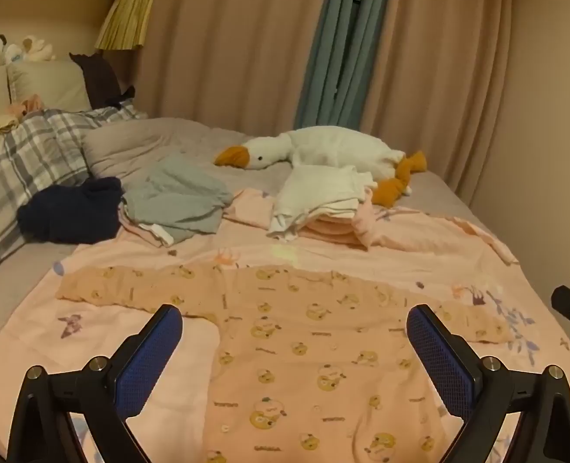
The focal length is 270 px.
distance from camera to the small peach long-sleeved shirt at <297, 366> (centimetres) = 37.1
